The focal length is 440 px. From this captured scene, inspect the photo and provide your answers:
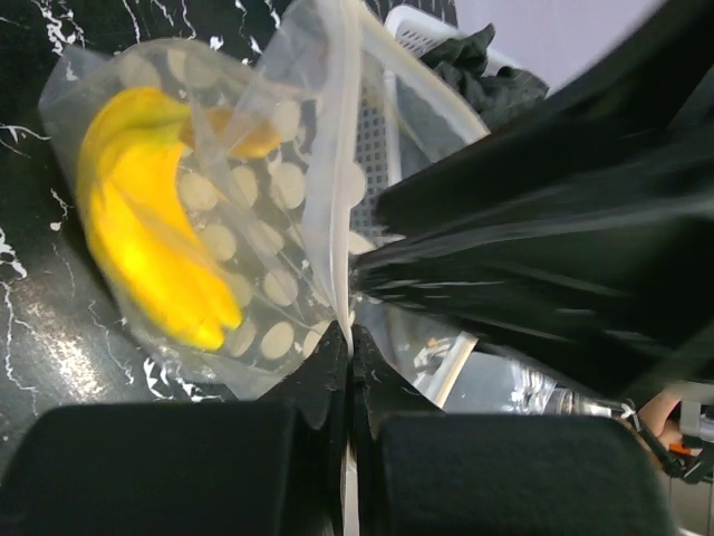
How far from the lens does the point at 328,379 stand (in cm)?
9.2

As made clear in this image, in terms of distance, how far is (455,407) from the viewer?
28.52 inches

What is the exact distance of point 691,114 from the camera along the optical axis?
0.11 m

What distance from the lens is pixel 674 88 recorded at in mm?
113

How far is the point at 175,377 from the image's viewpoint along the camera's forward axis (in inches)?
13.49

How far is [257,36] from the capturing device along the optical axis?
38.5 centimetres

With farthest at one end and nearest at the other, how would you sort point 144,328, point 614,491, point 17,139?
point 144,328
point 17,139
point 614,491

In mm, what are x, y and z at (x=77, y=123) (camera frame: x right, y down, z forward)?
(-173, -91, 264)

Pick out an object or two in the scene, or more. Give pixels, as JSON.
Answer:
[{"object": "banana", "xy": [144, 228]}]

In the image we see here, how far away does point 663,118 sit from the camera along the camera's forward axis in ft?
0.39

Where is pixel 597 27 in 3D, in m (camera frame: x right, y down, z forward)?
(0.338, -0.346, 0.609)

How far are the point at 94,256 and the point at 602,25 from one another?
694 millimetres

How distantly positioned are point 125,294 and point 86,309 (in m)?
0.03

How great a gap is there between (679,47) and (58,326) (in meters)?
0.34

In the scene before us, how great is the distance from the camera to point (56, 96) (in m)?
0.27

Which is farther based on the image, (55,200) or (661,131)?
(55,200)

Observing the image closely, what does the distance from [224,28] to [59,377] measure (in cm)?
29.6

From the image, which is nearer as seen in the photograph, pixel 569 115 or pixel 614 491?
pixel 614 491
